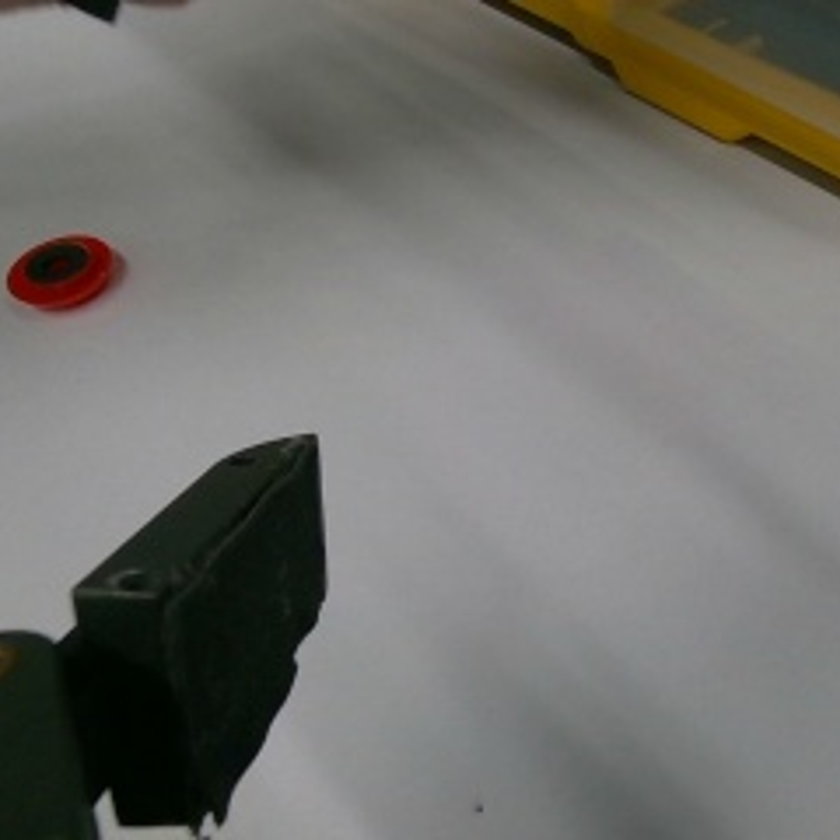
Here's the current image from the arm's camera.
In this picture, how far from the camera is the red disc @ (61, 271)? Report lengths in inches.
8.8 inches.
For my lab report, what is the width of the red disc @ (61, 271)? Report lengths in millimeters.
30 millimeters.
